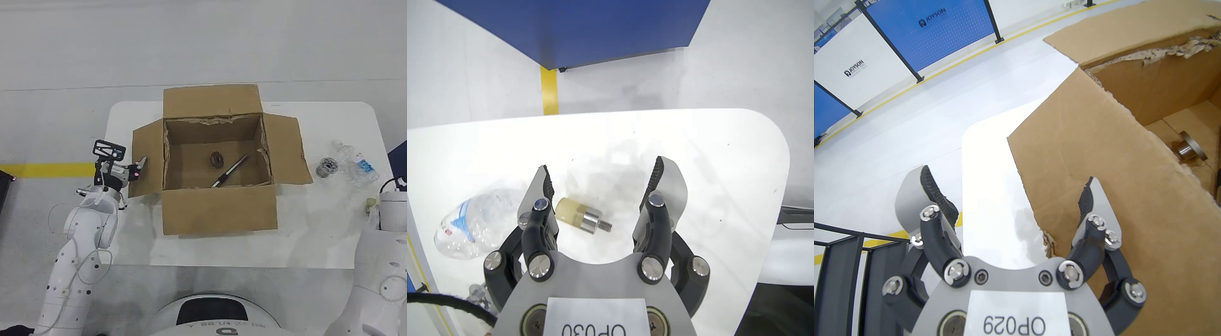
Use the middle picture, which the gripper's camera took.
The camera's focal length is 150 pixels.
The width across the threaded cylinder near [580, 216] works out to 2.3 cm.
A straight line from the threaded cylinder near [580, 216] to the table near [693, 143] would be 12.4 cm long.
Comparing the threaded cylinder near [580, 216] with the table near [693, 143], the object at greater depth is the threaded cylinder.
